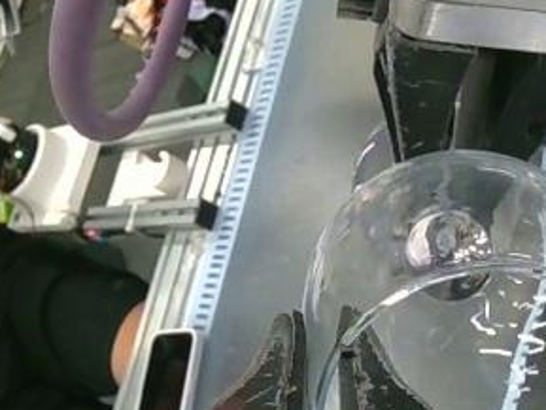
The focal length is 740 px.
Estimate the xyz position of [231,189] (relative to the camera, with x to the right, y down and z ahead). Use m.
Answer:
(-0.043, -0.016, 0.812)

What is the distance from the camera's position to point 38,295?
1.06 m

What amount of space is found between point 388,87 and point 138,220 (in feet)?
2.28

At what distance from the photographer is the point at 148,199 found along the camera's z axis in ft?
3.02

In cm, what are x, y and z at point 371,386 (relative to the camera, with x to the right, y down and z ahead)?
(1.4, 2.5, 10.1)

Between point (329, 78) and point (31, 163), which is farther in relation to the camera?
point (31, 163)

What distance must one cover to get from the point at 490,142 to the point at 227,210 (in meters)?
0.60

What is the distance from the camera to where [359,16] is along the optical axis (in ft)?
0.84

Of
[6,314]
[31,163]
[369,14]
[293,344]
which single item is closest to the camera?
[293,344]

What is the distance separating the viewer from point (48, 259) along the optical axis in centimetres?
109.8

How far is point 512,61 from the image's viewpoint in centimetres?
19.0

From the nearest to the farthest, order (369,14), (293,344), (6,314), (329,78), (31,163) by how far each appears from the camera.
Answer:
(293,344) → (369,14) → (329,78) → (31,163) → (6,314)

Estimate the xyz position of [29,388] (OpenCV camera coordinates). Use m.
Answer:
(-0.343, 0.260, 1.076)

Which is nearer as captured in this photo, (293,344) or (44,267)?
(293,344)

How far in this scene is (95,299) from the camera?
1.03 metres

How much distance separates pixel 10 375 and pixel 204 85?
1.54 meters

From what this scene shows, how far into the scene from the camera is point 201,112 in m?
0.86

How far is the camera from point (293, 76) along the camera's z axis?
2.669 ft

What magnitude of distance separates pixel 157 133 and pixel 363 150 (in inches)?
12.78

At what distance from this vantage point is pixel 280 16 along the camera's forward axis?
0.87 m

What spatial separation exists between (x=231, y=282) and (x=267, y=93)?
21.9 cm

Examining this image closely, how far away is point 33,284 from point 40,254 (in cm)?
5.5

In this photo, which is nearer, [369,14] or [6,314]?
[369,14]
